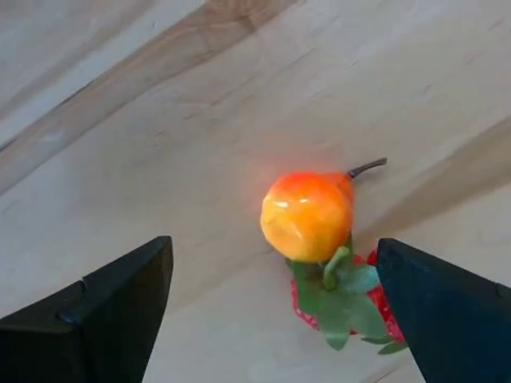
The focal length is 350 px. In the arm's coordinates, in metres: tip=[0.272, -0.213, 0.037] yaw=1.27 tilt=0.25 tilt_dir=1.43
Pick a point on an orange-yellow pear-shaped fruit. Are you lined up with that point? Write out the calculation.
Orange-yellow pear-shaped fruit: pixel (307, 212)
Going straight down, the gripper lands at: (267, 245)
Offset right in the picture ≈ 0.010 m
Offset up in the picture ≈ 0.014 m
Picture right, in the arm's axes = (cos(yaw), sin(yaw)) = (cos(1.27), sin(1.27)) = (0.296, 0.955)
Picture up, in the arm's axes = (-sin(yaw), cos(yaw)) = (-0.955, 0.296)
Move = offset right · picture right + offset up · picture up = 0.010 · (0.296, 0.955) + 0.014 · (-0.955, 0.296) = (-0.010, 0.014) m
New position = tip + move = (0.272, -0.213) + (-0.010, 0.014) = (0.262, -0.199) m
Distance to move = √((-0.010)² + 0.014²) = 0.017 m
Lined up (within 0.02 m)? 0.017 < 0.02, so yes
